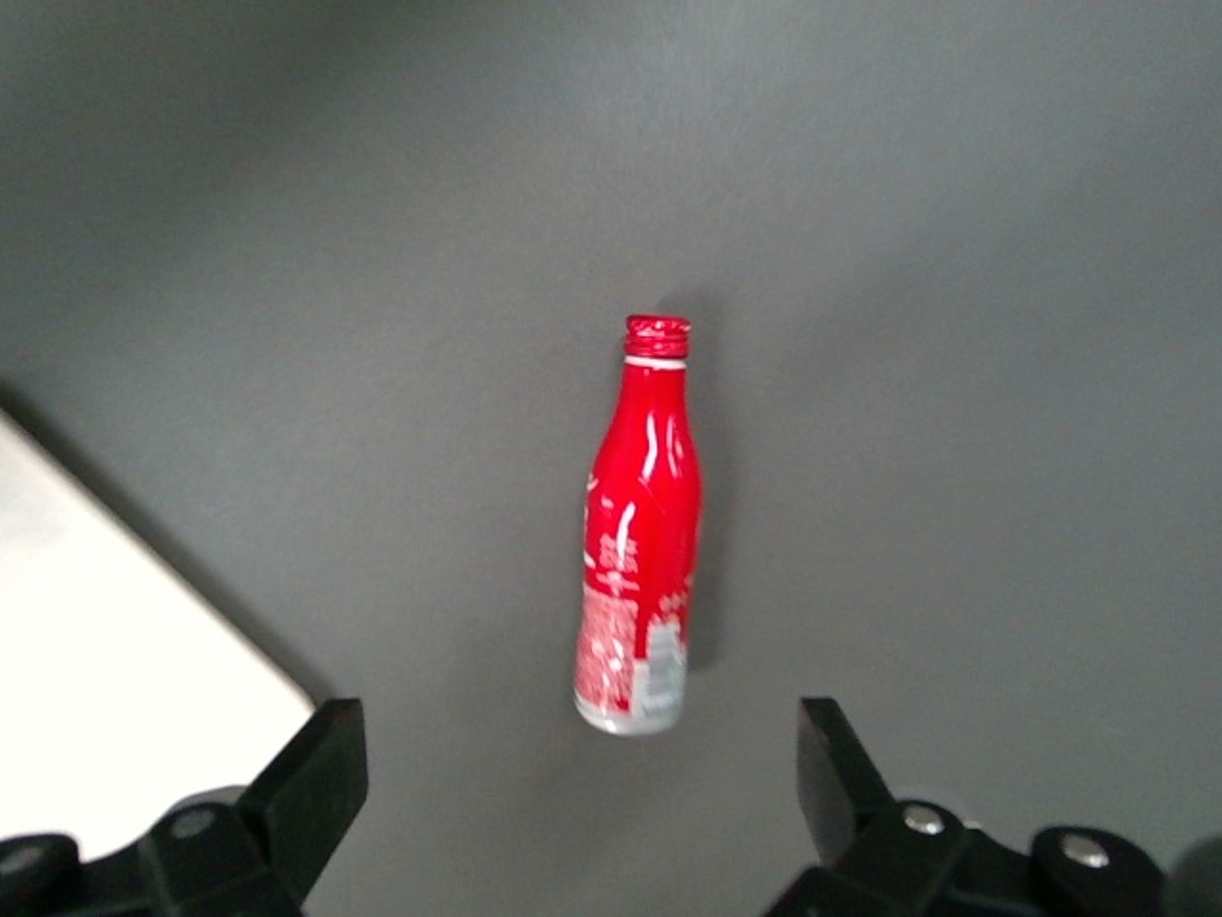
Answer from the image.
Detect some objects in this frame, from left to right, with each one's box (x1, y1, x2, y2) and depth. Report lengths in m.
white board: [0, 413, 313, 860]; 0.365 m
red bottle: [575, 315, 701, 736]; 0.293 m

